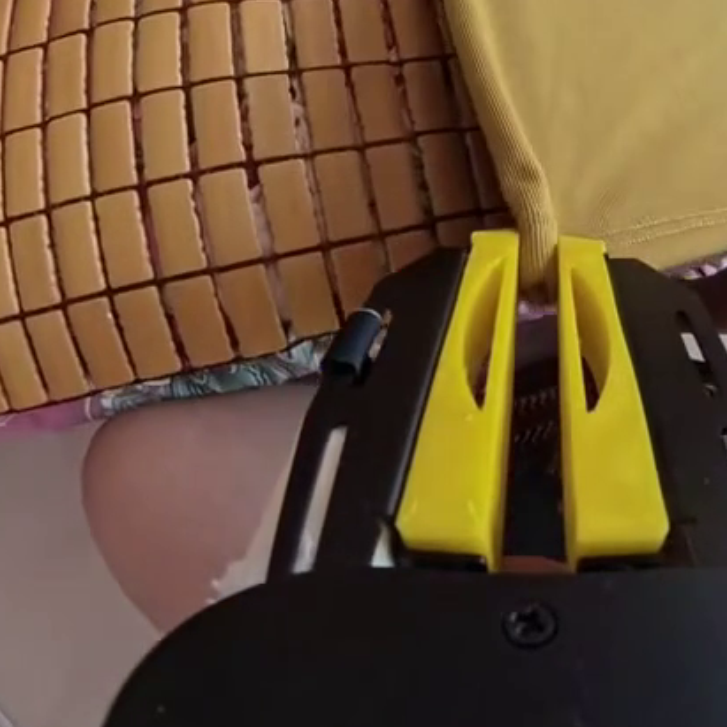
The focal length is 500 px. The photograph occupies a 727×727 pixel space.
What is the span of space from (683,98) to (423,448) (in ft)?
0.802

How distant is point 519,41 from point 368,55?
0.232 feet

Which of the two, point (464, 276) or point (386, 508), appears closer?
point (386, 508)

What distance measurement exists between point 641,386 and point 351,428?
0.159 feet

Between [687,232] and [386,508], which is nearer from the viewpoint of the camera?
[386,508]

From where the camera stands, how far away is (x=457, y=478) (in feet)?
0.242

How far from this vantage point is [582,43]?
0.191m

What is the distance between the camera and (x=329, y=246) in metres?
0.205

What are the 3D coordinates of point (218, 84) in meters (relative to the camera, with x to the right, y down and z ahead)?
(-0.068, -0.109, 0.189)

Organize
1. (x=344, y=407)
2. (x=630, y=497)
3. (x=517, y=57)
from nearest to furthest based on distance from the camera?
(x=630, y=497) < (x=344, y=407) < (x=517, y=57)

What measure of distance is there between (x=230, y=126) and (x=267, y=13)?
0.054 meters

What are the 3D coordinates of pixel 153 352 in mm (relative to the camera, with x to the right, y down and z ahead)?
(-89, -1, 211)

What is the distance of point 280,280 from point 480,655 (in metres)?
0.174

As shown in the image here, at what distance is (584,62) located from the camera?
0.193 m

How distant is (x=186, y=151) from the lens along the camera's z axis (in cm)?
19.3

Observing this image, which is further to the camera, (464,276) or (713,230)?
(713,230)

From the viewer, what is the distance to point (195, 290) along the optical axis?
20.5 cm

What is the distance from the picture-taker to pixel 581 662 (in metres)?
0.048

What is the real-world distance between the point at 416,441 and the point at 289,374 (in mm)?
158

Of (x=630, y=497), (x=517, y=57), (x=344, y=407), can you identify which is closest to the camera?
(x=630, y=497)

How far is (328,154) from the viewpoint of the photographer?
0.649ft

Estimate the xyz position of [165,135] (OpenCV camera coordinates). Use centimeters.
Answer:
(-8.8, -8.6, 19.2)

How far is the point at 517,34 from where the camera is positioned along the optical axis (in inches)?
7.33
